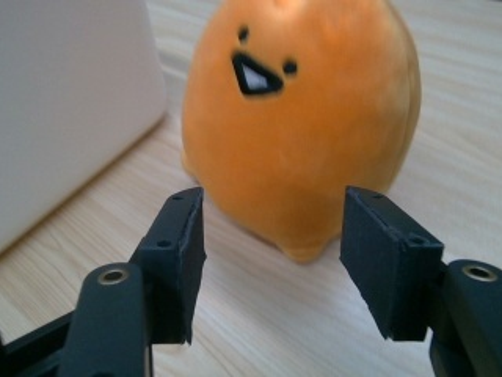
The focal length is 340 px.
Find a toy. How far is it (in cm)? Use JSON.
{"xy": [301, 110], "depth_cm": 13.5}
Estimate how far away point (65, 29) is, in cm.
17.4
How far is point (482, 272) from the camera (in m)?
0.066
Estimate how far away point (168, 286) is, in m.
0.072
